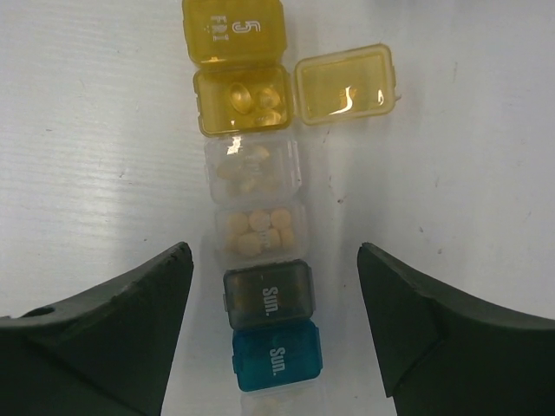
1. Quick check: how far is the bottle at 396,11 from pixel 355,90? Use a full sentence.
This image doesn't seem to have a bottle in it.
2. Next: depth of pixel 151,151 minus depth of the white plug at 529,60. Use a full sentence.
This image doesn't seem to have a white plug in it.
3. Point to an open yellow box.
243,102
